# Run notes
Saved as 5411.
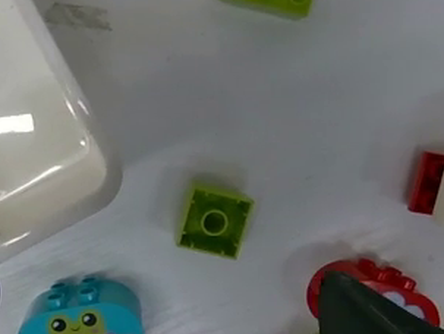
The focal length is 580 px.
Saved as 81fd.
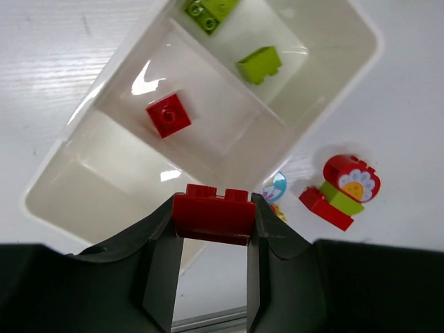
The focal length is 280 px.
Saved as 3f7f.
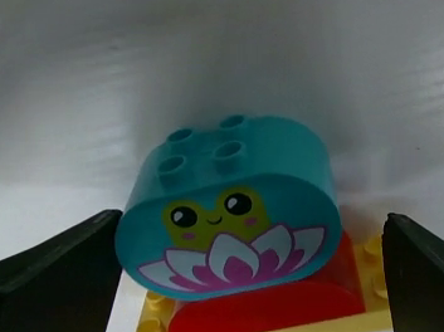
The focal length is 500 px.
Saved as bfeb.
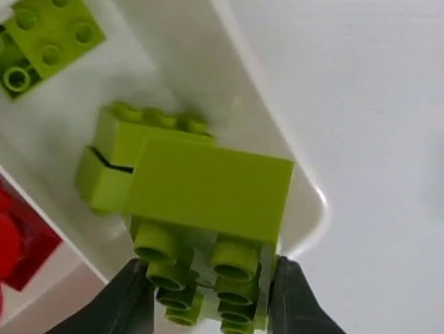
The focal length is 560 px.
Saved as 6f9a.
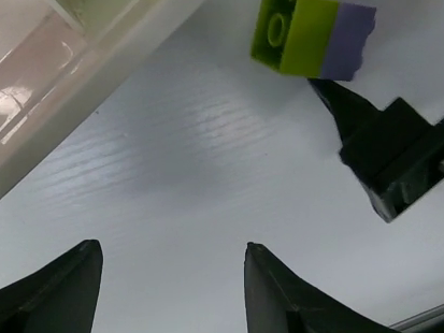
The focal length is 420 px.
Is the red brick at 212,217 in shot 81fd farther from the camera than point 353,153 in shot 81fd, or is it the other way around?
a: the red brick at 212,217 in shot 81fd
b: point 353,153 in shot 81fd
b
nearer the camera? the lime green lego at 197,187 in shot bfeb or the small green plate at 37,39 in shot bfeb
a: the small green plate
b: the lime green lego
b
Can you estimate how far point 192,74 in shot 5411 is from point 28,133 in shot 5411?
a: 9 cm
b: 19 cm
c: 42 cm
a
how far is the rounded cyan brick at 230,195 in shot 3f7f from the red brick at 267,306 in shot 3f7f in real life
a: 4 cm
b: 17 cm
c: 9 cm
a
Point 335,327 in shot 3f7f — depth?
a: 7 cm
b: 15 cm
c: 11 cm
b
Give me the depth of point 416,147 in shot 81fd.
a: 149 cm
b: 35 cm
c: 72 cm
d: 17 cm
b
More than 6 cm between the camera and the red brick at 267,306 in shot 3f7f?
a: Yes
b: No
a
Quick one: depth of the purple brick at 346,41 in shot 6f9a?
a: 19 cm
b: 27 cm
a
